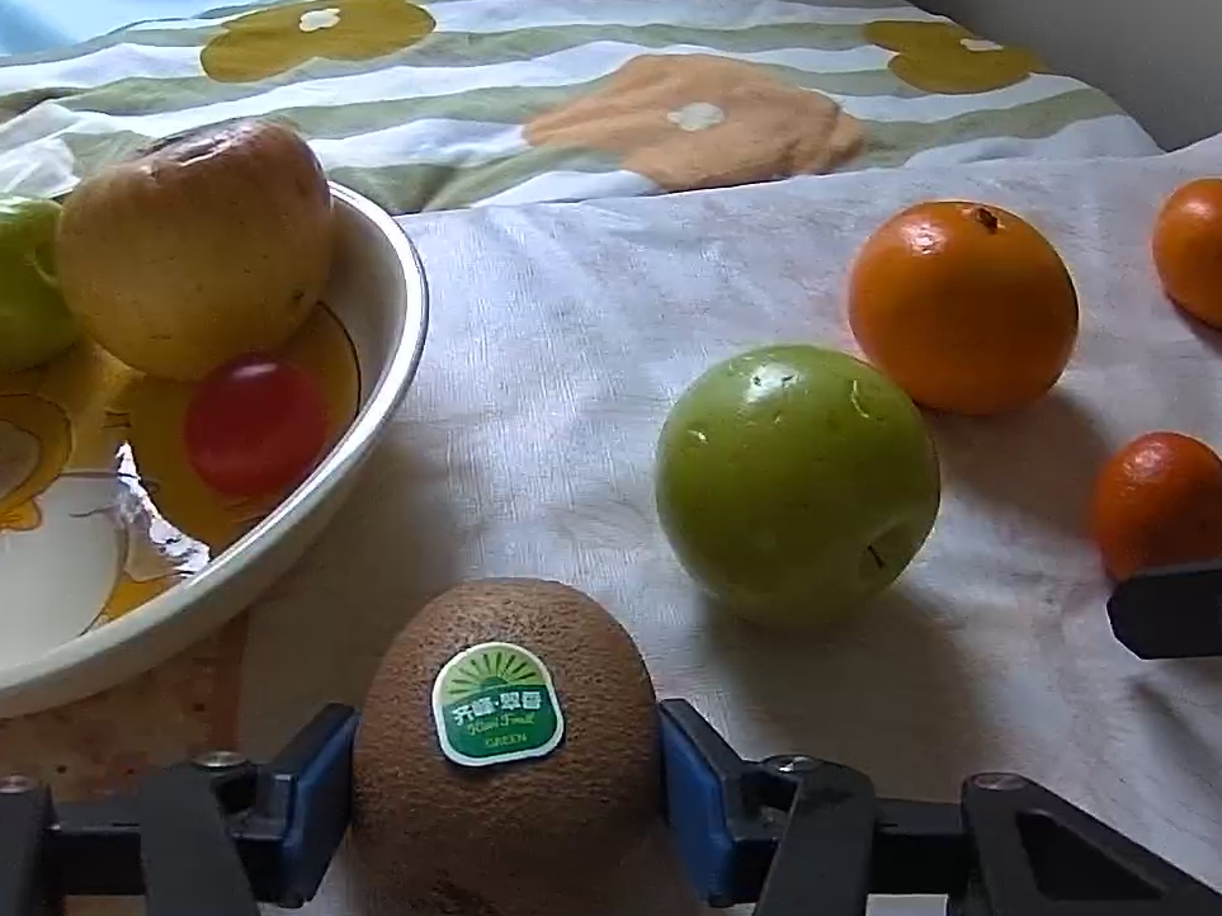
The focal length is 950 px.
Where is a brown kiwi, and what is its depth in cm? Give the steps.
Pixel: (501, 851)
Edges: (354, 759), (657, 759)
Size in pixels = 657 - 354 = 303 px
Real size ≈ 4.3 cm
Depth = focal length × real size / size in pixels = 950 × 4.3 / 303 = 13.5 cm
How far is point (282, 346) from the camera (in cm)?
22.7
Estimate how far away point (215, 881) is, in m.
0.08
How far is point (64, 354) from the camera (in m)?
0.25
